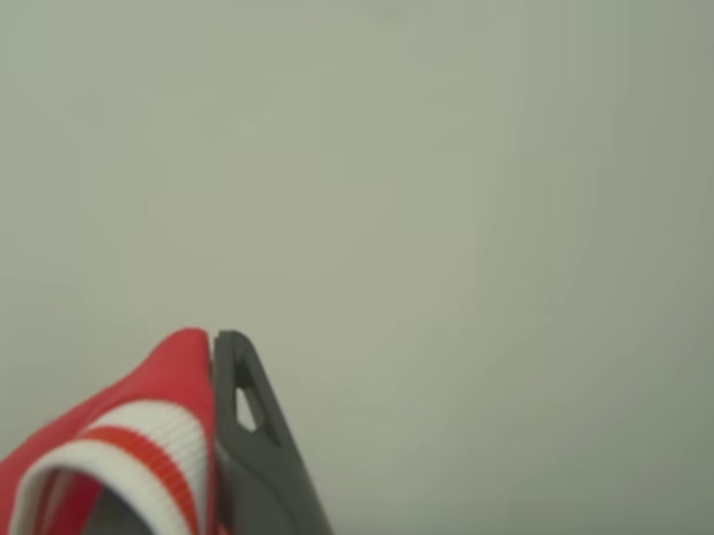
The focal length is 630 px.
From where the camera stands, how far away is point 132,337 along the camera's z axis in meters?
0.572

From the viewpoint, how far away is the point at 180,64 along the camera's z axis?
51.8 cm

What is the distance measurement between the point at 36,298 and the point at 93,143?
0.153 m

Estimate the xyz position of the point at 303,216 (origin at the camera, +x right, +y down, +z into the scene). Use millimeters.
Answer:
(-50, -48, 586)

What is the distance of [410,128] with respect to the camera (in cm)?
58.6

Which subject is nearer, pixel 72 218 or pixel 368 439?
pixel 72 218

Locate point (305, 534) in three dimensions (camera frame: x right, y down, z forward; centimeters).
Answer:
(-0.5, 3.0, 6.7)

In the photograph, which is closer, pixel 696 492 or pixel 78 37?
pixel 78 37

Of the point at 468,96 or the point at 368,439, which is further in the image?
the point at 368,439

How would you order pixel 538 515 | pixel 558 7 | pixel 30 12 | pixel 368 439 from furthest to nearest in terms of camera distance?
pixel 538 515 → pixel 368 439 → pixel 558 7 → pixel 30 12

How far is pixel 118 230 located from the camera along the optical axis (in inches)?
21.33

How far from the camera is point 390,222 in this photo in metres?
0.610

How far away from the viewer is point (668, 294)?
71.1 centimetres

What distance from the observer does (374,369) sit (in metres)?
0.651

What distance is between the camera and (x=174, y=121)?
530mm

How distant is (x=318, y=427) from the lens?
656mm

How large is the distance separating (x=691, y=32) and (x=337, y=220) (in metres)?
0.344

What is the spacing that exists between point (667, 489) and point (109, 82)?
2.541ft

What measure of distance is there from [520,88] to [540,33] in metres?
0.045

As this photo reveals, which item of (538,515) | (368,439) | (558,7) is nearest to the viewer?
(558,7)

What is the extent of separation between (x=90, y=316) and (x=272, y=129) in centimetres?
24.1

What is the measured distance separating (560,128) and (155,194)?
1.212 feet

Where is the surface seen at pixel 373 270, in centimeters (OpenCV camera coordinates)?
(1.5, 0.2, 61.9)
